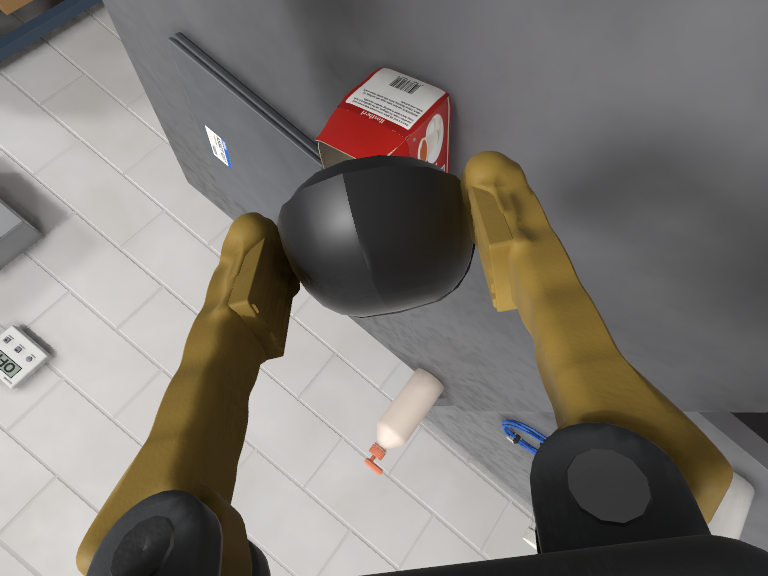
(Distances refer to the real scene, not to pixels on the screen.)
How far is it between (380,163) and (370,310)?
43 millimetres

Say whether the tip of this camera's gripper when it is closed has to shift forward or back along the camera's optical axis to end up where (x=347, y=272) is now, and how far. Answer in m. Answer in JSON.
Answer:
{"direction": "back", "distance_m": 0.024}

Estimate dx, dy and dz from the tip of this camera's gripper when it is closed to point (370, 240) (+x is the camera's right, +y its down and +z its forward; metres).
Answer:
(0.000, 0.007, -0.029)

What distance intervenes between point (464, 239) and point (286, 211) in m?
0.05

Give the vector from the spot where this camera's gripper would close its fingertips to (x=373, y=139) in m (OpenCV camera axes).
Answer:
(-0.004, -0.077, 0.144)

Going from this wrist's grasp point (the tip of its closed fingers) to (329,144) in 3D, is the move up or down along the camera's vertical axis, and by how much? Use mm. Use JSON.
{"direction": "up", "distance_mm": 75}

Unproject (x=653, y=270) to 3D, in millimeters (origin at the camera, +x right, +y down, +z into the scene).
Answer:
(186, -12, 297)

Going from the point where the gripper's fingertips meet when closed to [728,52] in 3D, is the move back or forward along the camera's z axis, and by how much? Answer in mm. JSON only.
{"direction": "forward", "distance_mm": 47}

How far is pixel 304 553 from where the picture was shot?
134.2 cm

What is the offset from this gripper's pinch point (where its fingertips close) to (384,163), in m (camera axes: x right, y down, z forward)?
(0.003, -0.012, -0.028)

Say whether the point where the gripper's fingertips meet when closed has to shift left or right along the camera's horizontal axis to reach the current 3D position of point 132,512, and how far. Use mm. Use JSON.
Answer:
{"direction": "left", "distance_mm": 36}

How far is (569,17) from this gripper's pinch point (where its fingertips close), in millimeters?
166

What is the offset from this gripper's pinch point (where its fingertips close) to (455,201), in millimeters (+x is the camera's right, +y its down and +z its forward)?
(23, -5, -16)

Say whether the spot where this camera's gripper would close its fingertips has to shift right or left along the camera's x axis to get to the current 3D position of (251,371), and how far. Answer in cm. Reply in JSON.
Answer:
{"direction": "left", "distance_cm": 3.0}

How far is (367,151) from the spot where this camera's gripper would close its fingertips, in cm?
15.6

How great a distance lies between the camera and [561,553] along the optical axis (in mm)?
42

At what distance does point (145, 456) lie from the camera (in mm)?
78

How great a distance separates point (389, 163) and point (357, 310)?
1.71 inches

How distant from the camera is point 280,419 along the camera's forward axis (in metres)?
1.43

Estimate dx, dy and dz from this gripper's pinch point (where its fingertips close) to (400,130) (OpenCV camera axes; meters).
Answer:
(0.014, -0.083, 0.144)
